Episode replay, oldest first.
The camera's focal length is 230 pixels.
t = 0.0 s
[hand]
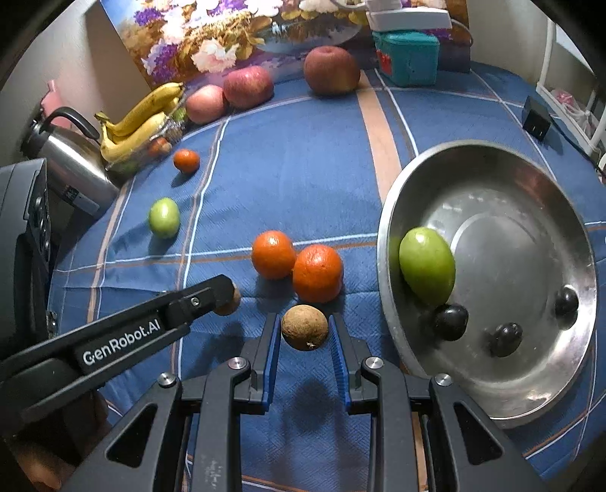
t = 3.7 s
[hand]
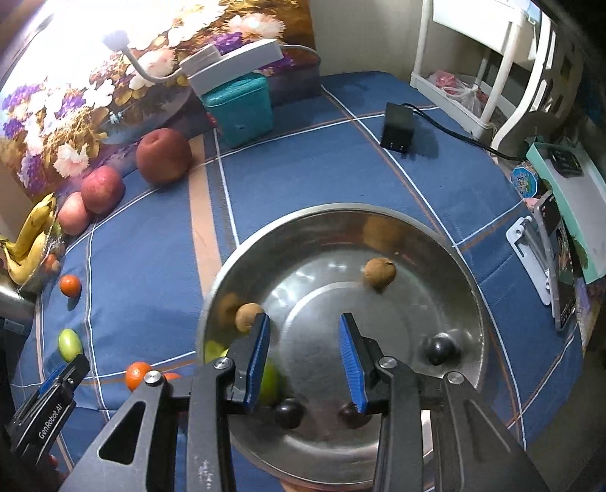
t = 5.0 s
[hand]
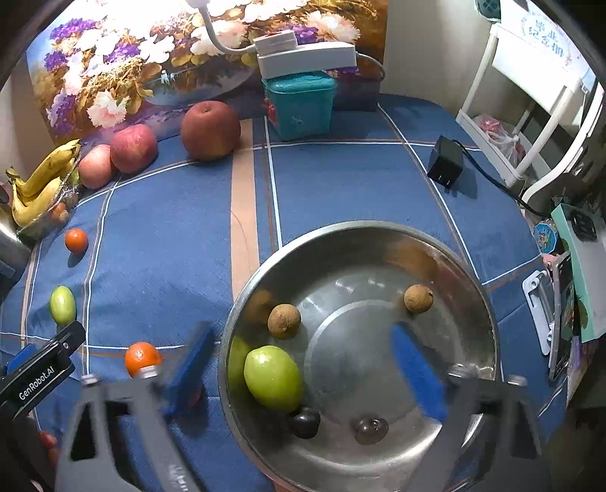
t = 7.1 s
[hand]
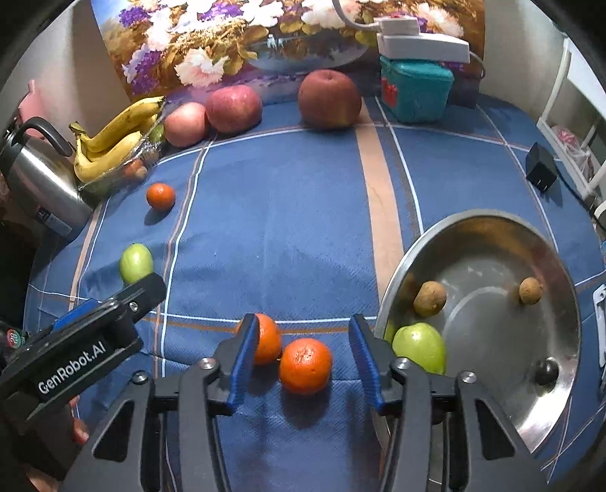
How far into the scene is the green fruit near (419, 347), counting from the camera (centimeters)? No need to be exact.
12 cm
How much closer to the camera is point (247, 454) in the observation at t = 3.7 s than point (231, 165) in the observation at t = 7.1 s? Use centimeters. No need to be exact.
13 cm
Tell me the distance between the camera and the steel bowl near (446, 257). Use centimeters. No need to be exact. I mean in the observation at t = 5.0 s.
18 cm
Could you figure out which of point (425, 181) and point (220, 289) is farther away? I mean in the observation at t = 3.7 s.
point (425, 181)
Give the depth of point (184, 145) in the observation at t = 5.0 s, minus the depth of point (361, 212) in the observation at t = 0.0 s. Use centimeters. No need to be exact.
5 cm
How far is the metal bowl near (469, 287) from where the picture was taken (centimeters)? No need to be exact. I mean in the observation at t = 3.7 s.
15 cm
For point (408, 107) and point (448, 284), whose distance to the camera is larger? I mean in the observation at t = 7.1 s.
point (408, 107)
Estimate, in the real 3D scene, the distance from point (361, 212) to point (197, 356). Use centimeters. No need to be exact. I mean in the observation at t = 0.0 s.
19 cm
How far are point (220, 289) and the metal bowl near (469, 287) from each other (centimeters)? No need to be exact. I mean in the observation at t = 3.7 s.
20 cm
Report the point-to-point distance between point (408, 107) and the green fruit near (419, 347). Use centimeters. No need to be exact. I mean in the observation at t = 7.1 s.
27 cm
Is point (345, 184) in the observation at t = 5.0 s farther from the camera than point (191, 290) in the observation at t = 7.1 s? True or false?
true
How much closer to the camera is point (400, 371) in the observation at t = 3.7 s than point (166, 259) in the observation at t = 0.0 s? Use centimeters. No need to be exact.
16 cm
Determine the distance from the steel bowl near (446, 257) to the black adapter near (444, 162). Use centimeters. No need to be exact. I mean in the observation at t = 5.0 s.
13 cm
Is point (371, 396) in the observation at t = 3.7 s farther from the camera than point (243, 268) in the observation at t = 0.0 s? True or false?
false
